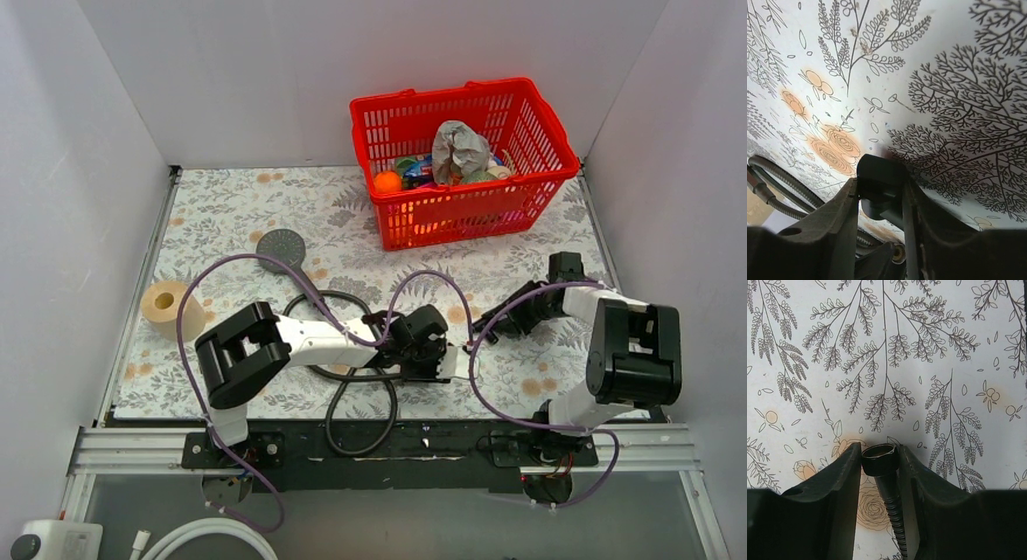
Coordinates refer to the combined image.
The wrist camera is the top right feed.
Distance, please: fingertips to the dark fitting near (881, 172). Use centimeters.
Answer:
1.6
